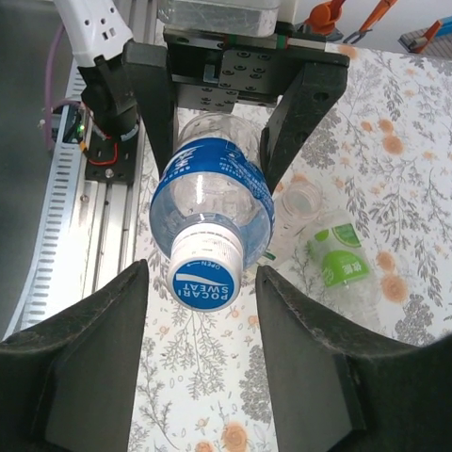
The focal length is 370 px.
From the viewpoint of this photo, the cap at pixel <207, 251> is 14.0 cm away.
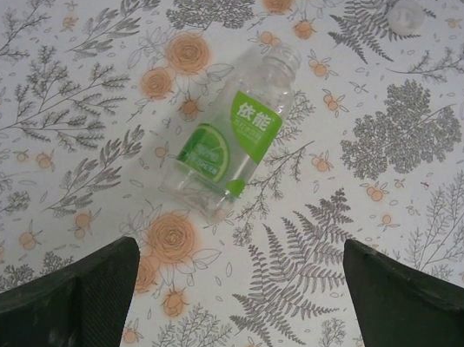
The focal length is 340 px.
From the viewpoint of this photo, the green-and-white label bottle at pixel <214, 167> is 25.2 cm away.
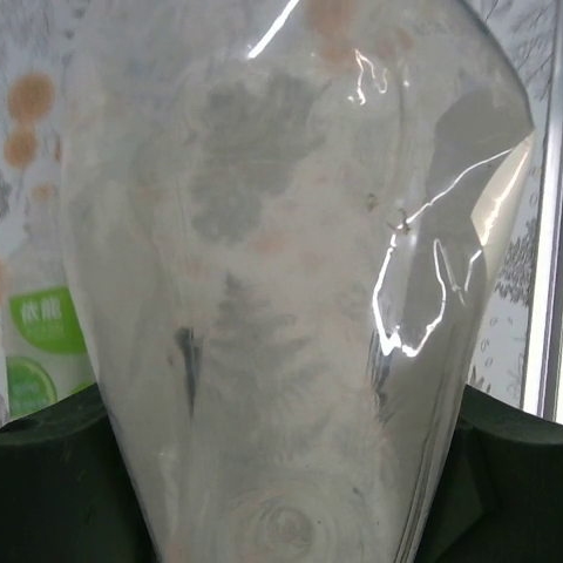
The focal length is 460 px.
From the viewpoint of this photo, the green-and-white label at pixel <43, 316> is 26.7 cm away.
